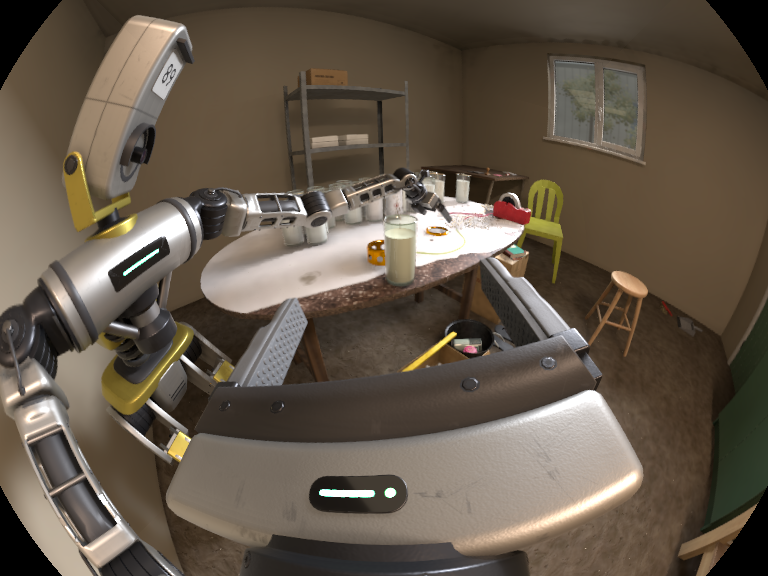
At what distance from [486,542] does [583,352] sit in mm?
66

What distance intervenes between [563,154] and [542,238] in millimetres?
1066

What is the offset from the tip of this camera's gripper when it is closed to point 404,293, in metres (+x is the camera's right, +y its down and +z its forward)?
(0.047, 0.010, 0.472)

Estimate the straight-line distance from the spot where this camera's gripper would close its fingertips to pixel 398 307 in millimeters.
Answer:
1630

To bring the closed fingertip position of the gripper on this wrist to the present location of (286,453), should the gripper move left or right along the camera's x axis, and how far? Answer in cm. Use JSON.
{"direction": "left", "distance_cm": 2.4}

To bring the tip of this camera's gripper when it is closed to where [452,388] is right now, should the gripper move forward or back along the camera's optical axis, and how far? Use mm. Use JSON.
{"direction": "back", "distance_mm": 97}

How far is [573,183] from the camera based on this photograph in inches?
85.42

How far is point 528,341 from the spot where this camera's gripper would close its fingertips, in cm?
8.6

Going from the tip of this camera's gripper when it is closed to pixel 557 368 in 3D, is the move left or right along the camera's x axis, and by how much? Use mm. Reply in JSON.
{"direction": "right", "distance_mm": 39}

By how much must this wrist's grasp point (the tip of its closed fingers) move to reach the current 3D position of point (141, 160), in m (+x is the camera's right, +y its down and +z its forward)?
(-0.347, -0.184, 0.069)

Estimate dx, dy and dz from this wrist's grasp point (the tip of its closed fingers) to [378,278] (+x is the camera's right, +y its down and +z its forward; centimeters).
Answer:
(-1.7, -2.8, 52.3)

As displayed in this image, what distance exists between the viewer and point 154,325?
312mm

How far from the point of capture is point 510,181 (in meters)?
2.815

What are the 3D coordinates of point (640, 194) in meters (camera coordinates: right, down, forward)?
(2.561, -0.934, 1.569)

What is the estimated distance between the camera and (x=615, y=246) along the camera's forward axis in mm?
1999

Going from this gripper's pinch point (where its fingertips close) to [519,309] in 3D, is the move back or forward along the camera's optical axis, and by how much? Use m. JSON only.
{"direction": "back", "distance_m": 0.059}

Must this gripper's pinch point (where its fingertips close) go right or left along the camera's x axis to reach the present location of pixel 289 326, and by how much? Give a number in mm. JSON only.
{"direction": "left", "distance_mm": 55}

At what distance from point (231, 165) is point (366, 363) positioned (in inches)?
71.25

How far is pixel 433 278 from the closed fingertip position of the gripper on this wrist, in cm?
53.1

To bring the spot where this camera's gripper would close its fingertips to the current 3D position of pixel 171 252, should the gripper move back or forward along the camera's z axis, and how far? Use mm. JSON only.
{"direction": "forward", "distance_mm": 162}
